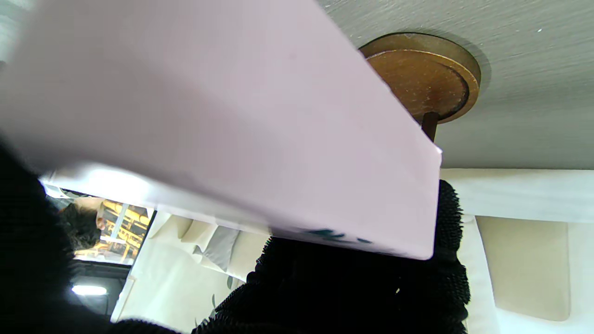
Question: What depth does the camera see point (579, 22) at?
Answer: Approximately 0.140 m.

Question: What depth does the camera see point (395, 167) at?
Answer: Approximately 0.079 m.

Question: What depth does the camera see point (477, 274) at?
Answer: Approximately 0.310 m.

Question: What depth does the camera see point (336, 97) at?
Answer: Approximately 0.064 m.

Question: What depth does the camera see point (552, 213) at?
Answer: Approximately 0.301 m.

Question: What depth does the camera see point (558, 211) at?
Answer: Approximately 0.298 m.

